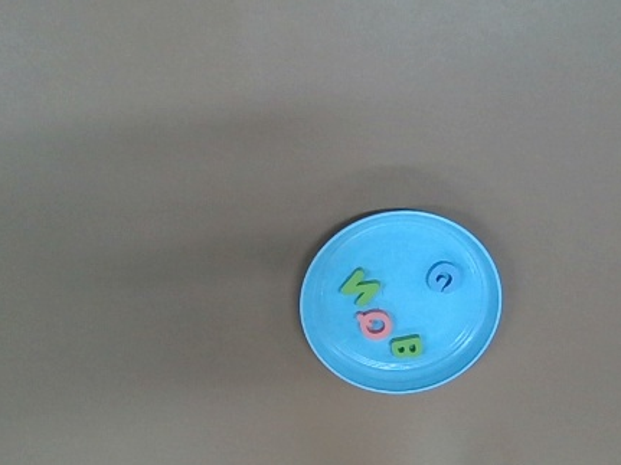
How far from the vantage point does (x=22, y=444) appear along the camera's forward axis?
2.115 feet

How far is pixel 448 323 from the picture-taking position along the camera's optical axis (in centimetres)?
56.2

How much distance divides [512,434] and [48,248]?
20.94 inches

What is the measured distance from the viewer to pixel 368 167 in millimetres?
525

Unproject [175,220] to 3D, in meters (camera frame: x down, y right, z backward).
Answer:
(-0.010, -0.128, -0.552)

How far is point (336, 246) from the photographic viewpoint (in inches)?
21.01

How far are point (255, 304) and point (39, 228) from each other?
218mm

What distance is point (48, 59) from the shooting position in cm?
51.5

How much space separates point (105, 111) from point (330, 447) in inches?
16.50

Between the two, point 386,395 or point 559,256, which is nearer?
point 559,256

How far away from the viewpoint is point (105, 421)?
62.8 cm

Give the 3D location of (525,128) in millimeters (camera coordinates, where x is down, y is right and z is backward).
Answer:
(-96, 198, -505)

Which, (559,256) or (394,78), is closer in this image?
(394,78)

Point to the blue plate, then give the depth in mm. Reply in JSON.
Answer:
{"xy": [457, 334], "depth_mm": 563}

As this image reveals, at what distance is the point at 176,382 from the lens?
0.61m

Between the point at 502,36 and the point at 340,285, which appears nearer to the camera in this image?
the point at 502,36

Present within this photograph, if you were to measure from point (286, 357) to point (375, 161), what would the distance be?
0.745 feet

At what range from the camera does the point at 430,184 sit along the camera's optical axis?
526 millimetres
